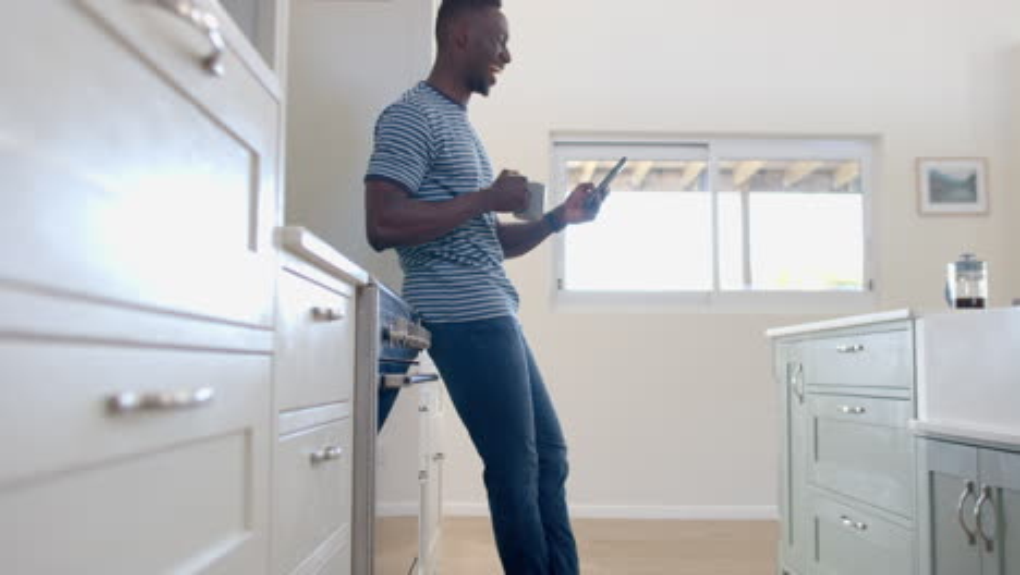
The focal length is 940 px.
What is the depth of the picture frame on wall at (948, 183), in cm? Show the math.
Endpoints: (917, 187), (988, 187)
True span ≈ 34.6 cm
Span in the image = 988 − 917 = 71 px
Distance from the camera = focal length × true span / span in the image = 940 × 34.6 / 71 = 458.1 cm
